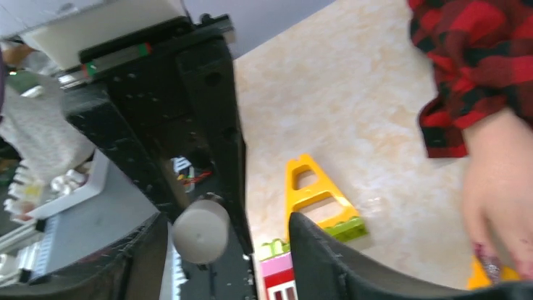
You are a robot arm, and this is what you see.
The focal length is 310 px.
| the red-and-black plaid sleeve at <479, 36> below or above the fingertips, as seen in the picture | Above |
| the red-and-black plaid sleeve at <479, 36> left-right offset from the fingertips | Right 25.8cm |
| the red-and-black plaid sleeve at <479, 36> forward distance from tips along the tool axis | 23.9cm |
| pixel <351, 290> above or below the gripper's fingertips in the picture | Below |
